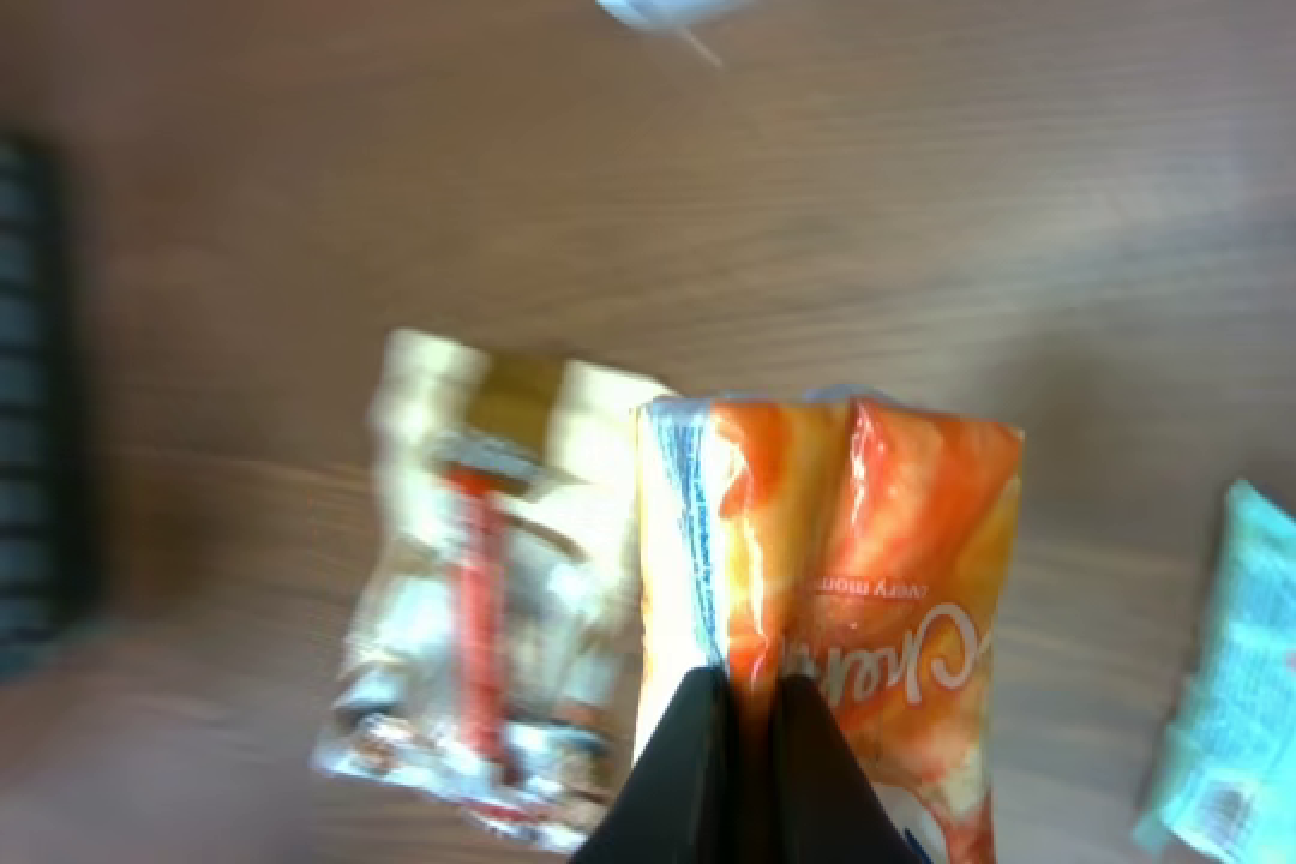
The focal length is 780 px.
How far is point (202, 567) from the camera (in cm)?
48.1
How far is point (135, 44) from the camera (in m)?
0.461
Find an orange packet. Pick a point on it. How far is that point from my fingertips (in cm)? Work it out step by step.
Where the fingertips would meet: at (759, 714), depth ≈ 9.5 cm
Orange packet: at (829, 507), depth ≈ 10.0 cm
Ahead = object depth - fingertip depth = 10.0 - 9.5 = 0.5 cm
Right of the fingertips ≈ 0.9 cm
Down from the fingertips ≈ -2.5 cm
Straight-line distance = √(ahead² + right² + down²) = √(0.5² + 0.9² + (-2.5)²) = 2.7 cm
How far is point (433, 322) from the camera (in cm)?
38.7
